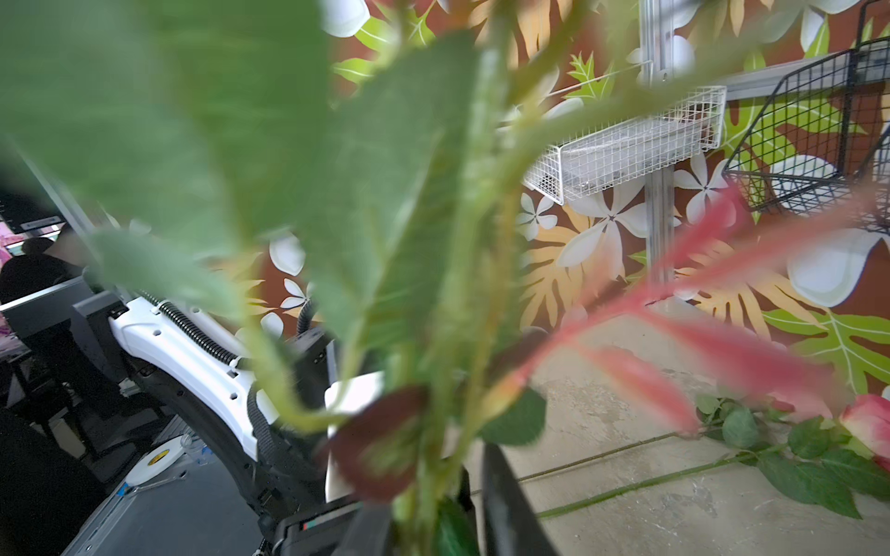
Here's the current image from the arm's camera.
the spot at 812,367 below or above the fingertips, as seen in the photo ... Above
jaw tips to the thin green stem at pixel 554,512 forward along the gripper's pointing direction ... 17.6 centimetres
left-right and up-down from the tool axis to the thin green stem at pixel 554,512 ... Right 14.4 centimetres, down 35.1 centimetres
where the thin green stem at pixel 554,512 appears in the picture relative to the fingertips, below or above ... Below
